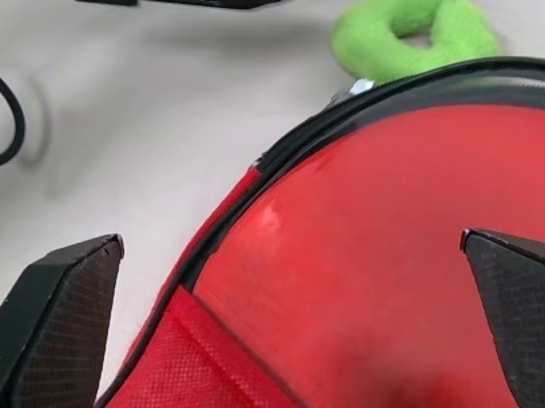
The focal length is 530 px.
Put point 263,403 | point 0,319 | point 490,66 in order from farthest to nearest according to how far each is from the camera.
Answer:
point 490,66 → point 263,403 → point 0,319

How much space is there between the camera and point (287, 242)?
178mm

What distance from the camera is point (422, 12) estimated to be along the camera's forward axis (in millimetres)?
236

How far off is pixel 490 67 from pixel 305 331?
124mm

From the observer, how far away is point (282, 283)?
6.69 inches

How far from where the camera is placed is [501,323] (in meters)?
0.094

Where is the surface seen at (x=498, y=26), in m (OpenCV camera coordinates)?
(0.105, -0.083, 0.251)

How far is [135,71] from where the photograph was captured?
288mm

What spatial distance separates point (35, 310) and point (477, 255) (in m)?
0.079

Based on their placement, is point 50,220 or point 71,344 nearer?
point 71,344

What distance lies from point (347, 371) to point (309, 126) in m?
0.098

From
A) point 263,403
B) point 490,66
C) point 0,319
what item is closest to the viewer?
point 0,319

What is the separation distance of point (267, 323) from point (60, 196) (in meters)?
0.135

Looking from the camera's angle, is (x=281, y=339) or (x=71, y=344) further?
(x=281, y=339)

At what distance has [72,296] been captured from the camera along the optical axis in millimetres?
76

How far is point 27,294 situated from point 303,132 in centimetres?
14.9

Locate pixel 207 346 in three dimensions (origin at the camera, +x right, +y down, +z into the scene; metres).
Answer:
(-0.020, 0.044, 0.160)

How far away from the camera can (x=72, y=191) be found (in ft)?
0.805

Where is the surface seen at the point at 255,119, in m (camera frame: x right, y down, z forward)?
(-0.008, -0.040, 0.246)

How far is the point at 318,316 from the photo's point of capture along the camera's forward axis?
161mm

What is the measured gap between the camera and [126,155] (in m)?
0.252

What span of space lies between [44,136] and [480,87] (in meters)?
0.211

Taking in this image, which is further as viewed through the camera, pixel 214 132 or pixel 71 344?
pixel 214 132
